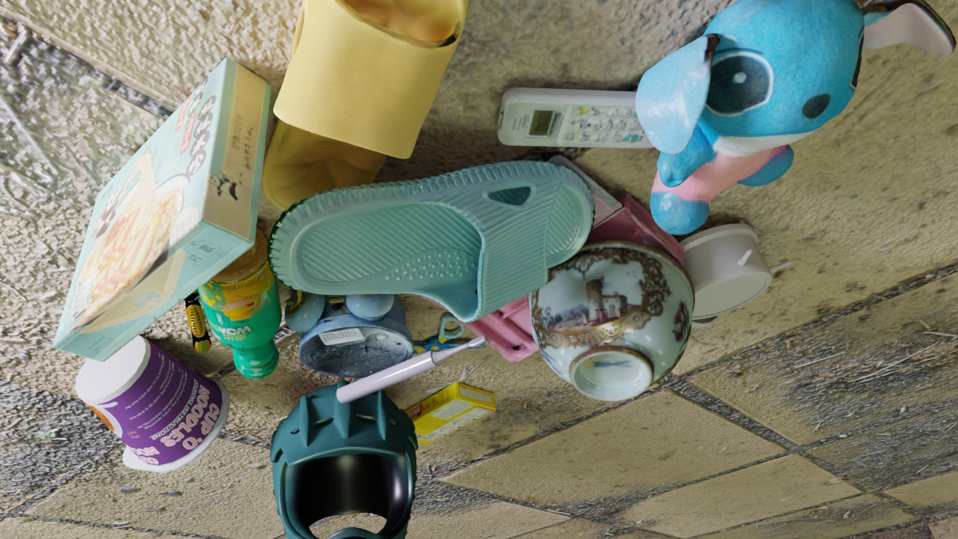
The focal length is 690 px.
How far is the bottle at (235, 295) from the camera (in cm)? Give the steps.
Endpoints: (260, 229), (252, 379)
Real size ≈ 14.4 cm
Apparent size = √((260 − 252)² + (379 − 229)²) = 150 px
Distance from the camera = focal length × real size ÷ apparent size = 690 × 14.4 ÷ 150 = 66.2 cm
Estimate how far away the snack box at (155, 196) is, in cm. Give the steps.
Endpoints: (268, 113), (53, 345)
Real size ≈ 22.1 cm
Apparent size = √((268 − 53)² + (345 − 113)²) = 316 px
Distance from the camera = focal length × real size ÷ apparent size = 690 × 22.1 ÷ 316 = 48.3 cm
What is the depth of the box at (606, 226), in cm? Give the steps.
Endpoints: (608, 192), (507, 361)
Real size ≈ 19.3 cm
Apparent size = √((608 − 507)² + (361 − 192)²) = 197 px
Distance from the camera = focal length × real size ÷ apparent size = 690 × 19.3 ÷ 197 = 67.6 cm
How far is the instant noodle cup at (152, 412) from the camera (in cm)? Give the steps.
Endpoints: (120, 349), (195, 458)
Real size ≈ 14.4 cm
Apparent size = √((195 − 120)² + (458 − 349)²) = 132 px
Distance from the camera = focal length × real size ÷ apparent size = 690 × 14.4 ÷ 132 = 75.3 cm
